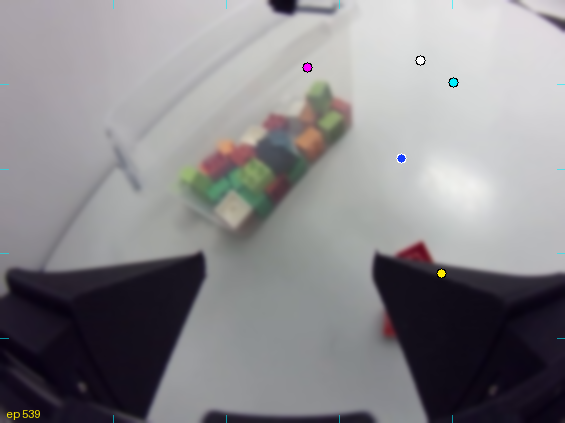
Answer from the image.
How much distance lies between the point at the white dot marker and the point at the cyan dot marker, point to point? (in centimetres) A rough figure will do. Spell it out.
Eight centimetres.
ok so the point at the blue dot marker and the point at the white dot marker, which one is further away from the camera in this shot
The point at the white dot marker.
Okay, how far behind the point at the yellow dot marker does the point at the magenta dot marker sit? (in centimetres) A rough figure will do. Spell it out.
Sixteen centimetres.
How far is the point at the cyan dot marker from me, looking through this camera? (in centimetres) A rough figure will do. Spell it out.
Thirty-three centimetres.
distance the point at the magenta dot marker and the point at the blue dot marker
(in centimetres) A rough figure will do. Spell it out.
Seventeen centimetres.
